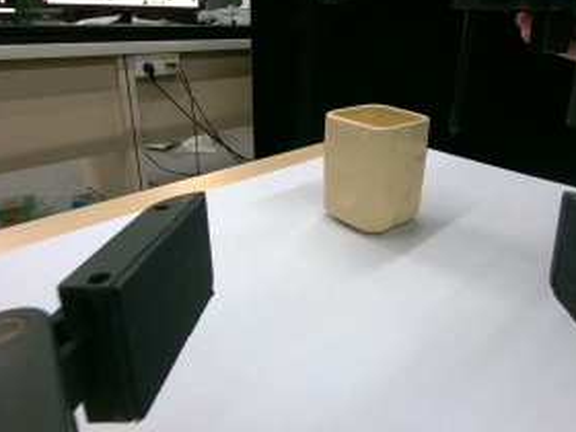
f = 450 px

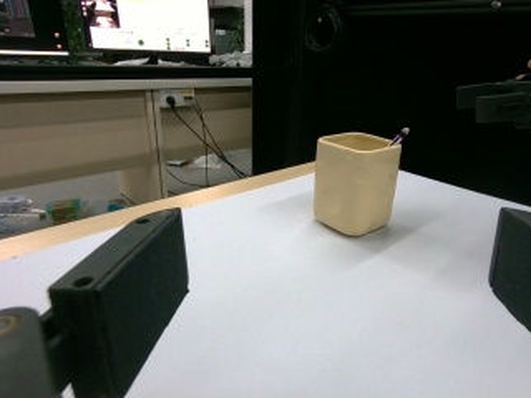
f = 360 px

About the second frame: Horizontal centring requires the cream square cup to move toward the left.
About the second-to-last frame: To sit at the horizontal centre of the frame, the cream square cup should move left.
